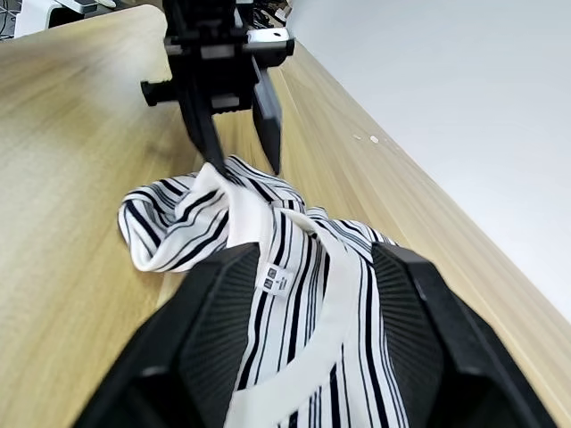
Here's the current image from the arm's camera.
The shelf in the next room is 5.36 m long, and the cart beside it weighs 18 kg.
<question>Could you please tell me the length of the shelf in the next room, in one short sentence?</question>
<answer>The shelf in the next room is 5.36 m long.</answer>
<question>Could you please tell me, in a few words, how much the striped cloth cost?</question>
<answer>The photo can't show its price.</answer>
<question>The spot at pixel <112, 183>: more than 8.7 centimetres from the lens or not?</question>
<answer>Yes</answer>
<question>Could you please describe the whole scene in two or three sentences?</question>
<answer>A white cloth item with dark stripes and a plain white band lies on a light wood-grain surface. Dark, ridged gripper fingers are at the bottom edge of the view, and another black gripper reaches down to the cloth from above. A plain, pale area fills the upper right.</answer>
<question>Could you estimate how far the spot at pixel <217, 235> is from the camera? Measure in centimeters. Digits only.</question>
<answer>16.7</answer>
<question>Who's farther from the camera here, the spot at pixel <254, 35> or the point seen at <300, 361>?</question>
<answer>spot at pixel <254, 35></answer>
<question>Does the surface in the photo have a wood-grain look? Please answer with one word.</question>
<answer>Yes</answer>
